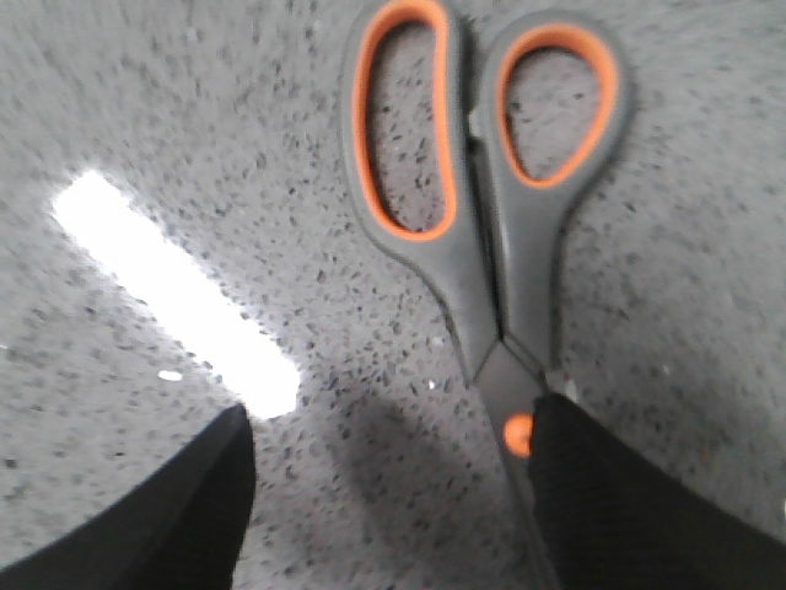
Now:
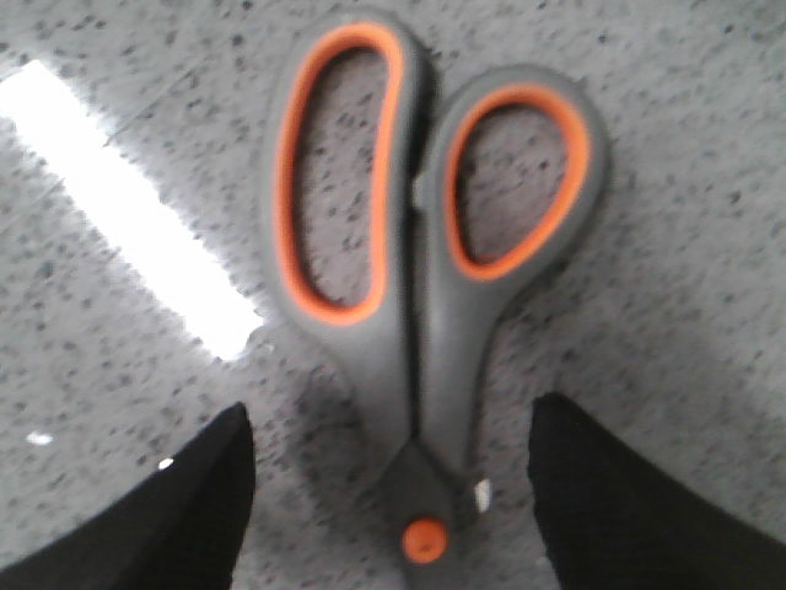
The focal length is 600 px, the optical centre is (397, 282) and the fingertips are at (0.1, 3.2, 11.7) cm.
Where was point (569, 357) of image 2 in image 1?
[632, 259]
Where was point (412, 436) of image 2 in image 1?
[499, 338]
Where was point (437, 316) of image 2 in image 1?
[506, 225]
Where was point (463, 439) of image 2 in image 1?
[547, 340]
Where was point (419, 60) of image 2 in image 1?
[459, 23]
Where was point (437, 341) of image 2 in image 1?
[510, 248]
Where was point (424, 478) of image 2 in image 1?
[515, 376]
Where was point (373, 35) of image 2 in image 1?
[420, 3]
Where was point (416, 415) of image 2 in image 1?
[501, 318]
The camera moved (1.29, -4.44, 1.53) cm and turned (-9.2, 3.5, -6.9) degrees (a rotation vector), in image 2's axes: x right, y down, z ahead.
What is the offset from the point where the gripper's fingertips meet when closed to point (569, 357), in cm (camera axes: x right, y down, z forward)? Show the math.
In image 1: (632, 259)
Lens distortion: small
With the camera's turn undone = (632, 259) rotated by (9.2, -3.5, 6.9) degrees = (601, 189)
Shift in y = 189 - 357 = -168 px
Pixels from centre = 189 - 282 = -93 px
Depth = (focal length × move down - pixels from centre × move ahead) / shift = (600 × (-4.44) - (-93) × 1.53) / (-168) = (-2664 - (-142.29)) / (-168) = -2521.71 / (-168) = 15.0 cm
Right of the camera = (x - centre x) × depth / focal length = (569 - 397) × 15.0 / 600 = 4.3 cm
Down from the camera = (y - centre y) × depth / focal length = (357 - 282) × 15.0 / 600 = 1.9 cm
Offset = (right, down, depth) - fingertips = (4.3, 1.9, 15.0) - (0.1, 3.2, 11.7) = (4.2, -1.3, 3.3) cm
If I closed now, would that point be between the fingertips? no
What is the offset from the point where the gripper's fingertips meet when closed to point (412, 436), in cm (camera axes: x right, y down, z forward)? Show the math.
In image 1: (499, 338)
Lens distortion: small
With the camera's turn undone = (499, 338) rotated by (9.2, -3.5, 6.9) degrees = (460, 251)
Shift in y = 251 - 436 = -185 px
Pixels from centre = 251 - 282 = -31 px
Depth = (focal length × move down - pixels from centre × move ahead) / shift = (600 × (-4.44) - (-31) × 1.53) / (-185) = (-2664 - (-47.43)) / (-185) = -2616.57 / (-185) = 14.1 cm
Right of the camera = (x - centre x) × depth / focal length = (412 - 397) × 14.1 / 600 = 0.4 cm
Down from the camera = (y - centre y) × depth / focal length = (436 - 282) × 14.1 / 600 = 3.6 cm
Offset = (right, down, depth) - fingertips = (0.4, 3.6, 14.1) - (0.1, 3.2, 11.7) = (0.3, 0.4, 2.4) cm
If I closed now, would that point be between the fingertips? no
